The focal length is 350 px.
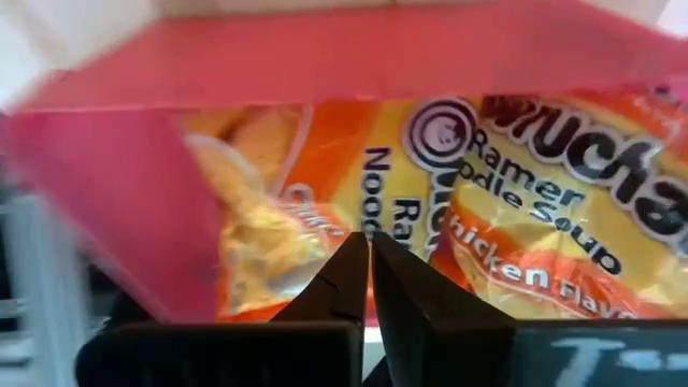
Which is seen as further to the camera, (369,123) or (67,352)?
(67,352)

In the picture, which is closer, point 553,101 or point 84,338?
point 553,101

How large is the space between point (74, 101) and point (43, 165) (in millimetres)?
20

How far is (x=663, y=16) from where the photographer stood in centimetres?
12.4

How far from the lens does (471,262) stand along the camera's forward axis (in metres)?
0.119

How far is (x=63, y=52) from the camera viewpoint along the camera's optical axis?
0.138 metres

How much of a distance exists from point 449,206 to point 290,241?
0.056 meters

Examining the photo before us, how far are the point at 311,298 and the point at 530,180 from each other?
70mm

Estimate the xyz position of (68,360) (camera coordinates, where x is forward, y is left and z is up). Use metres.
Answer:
(0.181, 0.143, -0.088)

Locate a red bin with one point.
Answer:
(130, 194)

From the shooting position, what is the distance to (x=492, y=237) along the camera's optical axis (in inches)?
4.39

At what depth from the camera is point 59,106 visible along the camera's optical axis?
8.2cm

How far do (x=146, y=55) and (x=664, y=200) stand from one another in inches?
5.57

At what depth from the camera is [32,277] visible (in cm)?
17.7

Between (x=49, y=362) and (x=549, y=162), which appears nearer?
(x=549, y=162)

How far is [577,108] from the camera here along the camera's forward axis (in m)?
0.083

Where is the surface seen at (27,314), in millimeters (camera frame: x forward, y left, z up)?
(177, 161, -63)

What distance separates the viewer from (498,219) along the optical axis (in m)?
0.108
